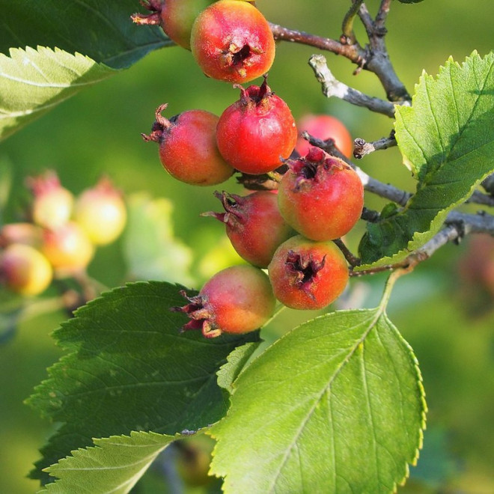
To fit around the red and green fruit at x=230, y=302, the fingers should spread 1.2 centimetres.
End to end, the red and green fruit at x=230, y=302 spans about 1.7 centimetres.
The image puts the red and green fruit at x=230, y=302 at a depth of 19.1 centimetres.
In camera coordinates, the green leaf at x=131, y=370 has a depth of 20.9 centimetres.
